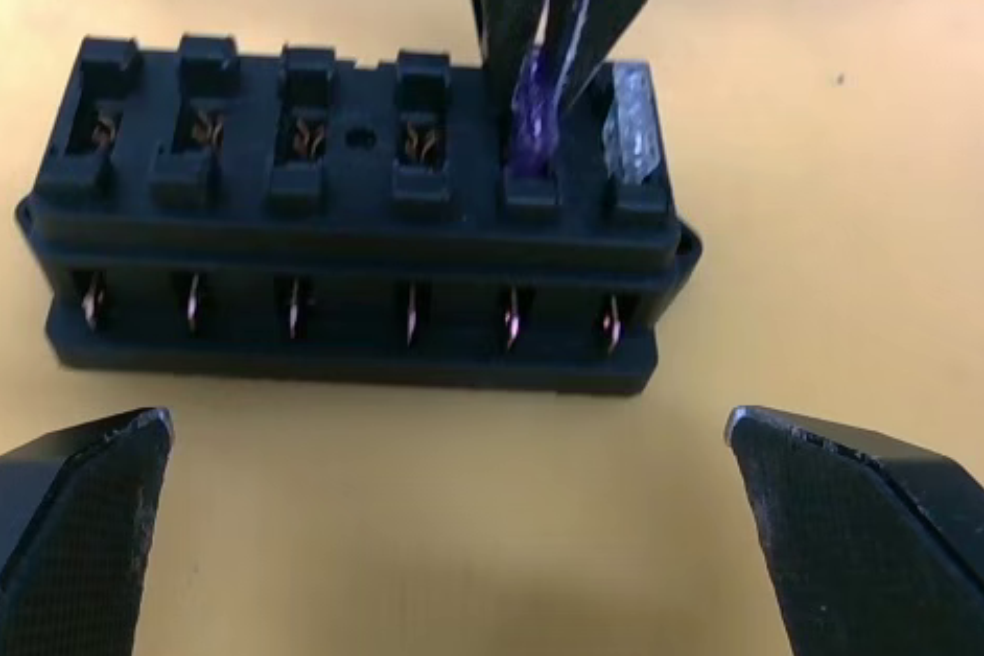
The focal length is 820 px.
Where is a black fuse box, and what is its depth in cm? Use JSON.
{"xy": [301, 214], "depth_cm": 11.0}
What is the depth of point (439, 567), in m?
0.111
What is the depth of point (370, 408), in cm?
12.6
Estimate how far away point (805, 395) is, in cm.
12.3
